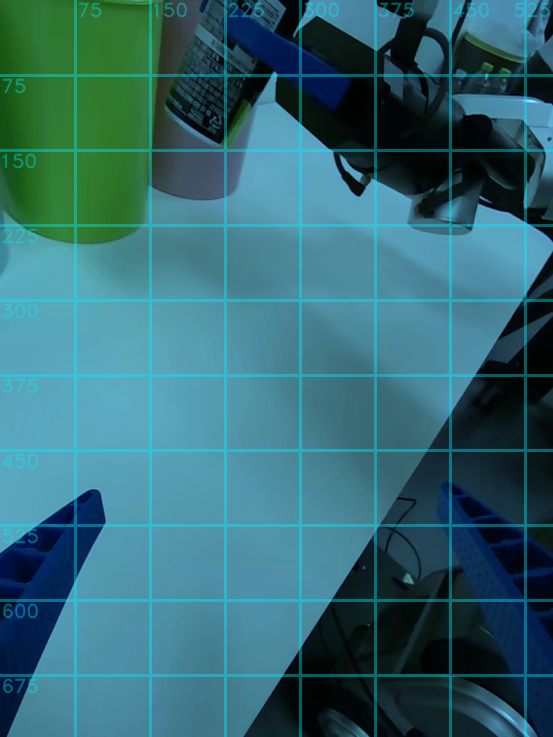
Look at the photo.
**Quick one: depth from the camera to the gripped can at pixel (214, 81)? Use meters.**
0.334

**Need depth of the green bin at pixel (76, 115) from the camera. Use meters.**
0.383

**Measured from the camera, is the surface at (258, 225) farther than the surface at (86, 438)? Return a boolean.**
true

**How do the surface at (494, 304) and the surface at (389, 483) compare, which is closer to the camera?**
surface at (389, 483)

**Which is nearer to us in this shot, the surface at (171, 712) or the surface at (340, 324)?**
surface at (171, 712)

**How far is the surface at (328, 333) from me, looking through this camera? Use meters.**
0.494

